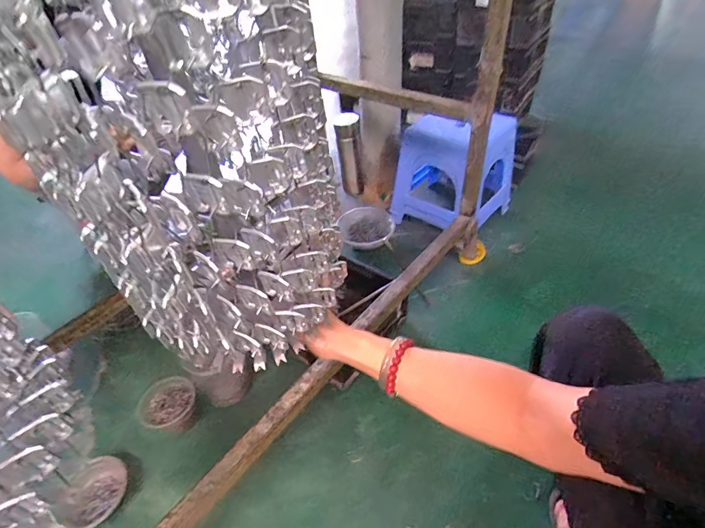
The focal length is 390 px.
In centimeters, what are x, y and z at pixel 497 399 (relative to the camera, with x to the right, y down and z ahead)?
(14.0, 13.1, 38.0)

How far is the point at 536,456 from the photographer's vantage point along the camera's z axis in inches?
14.26

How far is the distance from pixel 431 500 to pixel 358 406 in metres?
0.204

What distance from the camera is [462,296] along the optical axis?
0.992m

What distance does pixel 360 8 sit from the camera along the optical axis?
0.863 m

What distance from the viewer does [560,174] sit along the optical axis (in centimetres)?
131.3

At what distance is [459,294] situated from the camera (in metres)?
0.989

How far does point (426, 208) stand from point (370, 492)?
0.724 meters

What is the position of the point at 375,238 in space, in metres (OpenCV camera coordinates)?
(0.065, -0.071, 1.110)

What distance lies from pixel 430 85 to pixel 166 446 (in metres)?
1.568

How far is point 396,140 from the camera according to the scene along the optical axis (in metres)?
1.079

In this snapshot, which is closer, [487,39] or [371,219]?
[487,39]

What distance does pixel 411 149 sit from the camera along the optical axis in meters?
1.079

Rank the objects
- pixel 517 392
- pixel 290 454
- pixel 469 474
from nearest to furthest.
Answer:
pixel 517 392 < pixel 469 474 < pixel 290 454

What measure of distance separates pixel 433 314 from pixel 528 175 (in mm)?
653

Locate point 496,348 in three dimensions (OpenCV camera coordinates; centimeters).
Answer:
(35.5, 20.8, 96.6)

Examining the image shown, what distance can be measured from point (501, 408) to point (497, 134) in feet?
2.768

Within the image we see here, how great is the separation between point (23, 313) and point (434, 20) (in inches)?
61.74

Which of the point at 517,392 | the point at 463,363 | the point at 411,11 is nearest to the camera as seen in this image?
the point at 517,392

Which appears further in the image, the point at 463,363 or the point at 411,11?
the point at 411,11

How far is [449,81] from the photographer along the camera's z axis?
5.231ft

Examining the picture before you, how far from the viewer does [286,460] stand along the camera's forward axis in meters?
0.732

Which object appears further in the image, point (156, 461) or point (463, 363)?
point (156, 461)
